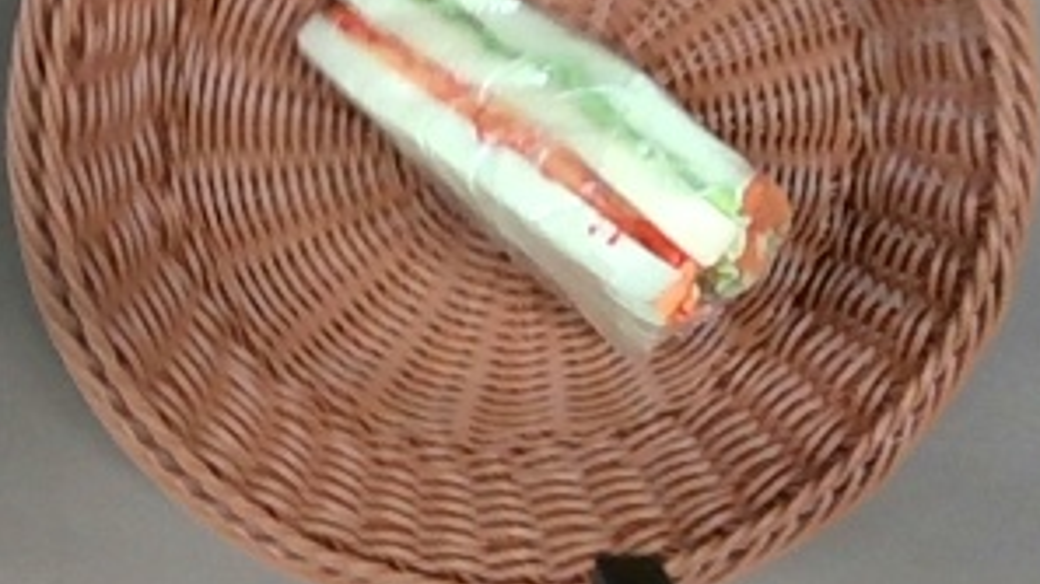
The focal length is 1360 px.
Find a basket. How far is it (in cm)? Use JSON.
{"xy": [253, 323], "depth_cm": 44.3}
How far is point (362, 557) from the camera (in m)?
0.417
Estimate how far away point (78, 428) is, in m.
0.465
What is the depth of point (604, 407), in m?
0.443
